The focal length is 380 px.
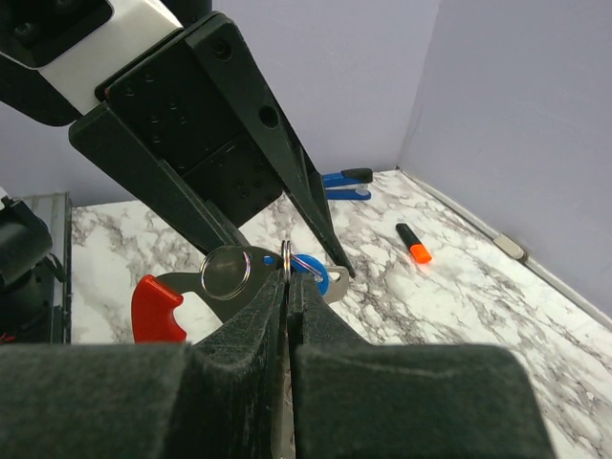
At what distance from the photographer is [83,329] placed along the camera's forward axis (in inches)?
17.50

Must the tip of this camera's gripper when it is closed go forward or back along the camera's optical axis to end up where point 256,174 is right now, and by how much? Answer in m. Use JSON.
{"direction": "forward", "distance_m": 0.060}

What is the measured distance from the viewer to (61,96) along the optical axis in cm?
15.5

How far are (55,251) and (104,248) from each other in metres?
0.07

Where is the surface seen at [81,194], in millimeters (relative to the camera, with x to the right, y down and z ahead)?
(-413, -67, 682)

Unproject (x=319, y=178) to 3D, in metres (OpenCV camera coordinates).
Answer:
(0.007, -0.031, 0.224)

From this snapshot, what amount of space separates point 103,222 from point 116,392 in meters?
0.67

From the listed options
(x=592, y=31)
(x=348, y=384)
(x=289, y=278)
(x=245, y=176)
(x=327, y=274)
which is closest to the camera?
(x=348, y=384)

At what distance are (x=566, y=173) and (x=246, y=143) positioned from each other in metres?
0.63

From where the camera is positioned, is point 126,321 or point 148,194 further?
point 126,321

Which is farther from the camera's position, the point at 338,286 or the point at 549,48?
the point at 549,48

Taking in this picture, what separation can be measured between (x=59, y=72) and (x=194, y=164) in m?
0.07

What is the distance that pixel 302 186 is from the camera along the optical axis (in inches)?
6.60

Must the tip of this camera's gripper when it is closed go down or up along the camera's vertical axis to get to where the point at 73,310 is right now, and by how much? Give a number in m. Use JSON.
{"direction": "down", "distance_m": 0.080}

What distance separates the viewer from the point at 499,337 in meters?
0.52

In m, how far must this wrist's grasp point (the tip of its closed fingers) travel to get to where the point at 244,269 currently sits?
0.02

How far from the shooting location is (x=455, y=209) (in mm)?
813

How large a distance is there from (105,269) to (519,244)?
0.72 metres

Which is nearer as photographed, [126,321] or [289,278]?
[289,278]

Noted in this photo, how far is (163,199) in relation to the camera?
0.535ft

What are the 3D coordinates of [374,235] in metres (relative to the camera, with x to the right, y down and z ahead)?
(0.121, 0.008, 0.686)

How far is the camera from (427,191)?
33.96 inches

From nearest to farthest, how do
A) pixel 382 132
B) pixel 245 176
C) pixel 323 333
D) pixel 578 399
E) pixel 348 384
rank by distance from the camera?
1. pixel 348 384
2. pixel 323 333
3. pixel 245 176
4. pixel 578 399
5. pixel 382 132

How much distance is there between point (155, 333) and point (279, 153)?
10.0cm

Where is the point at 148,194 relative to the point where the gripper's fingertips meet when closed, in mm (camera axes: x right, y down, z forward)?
(-62, -34, 13)

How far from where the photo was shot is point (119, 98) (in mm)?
154

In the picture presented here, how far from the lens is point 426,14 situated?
77.9cm
